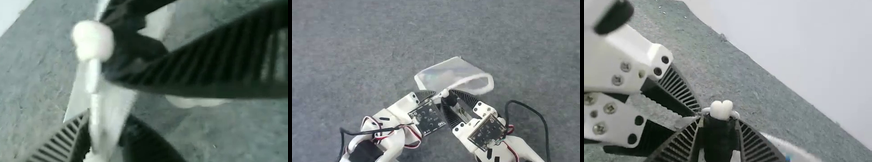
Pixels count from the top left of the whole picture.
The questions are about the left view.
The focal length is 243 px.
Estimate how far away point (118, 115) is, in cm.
11.3
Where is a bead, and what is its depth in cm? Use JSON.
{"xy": [92, 40], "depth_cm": 8.3}
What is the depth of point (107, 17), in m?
0.093
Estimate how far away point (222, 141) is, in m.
0.211
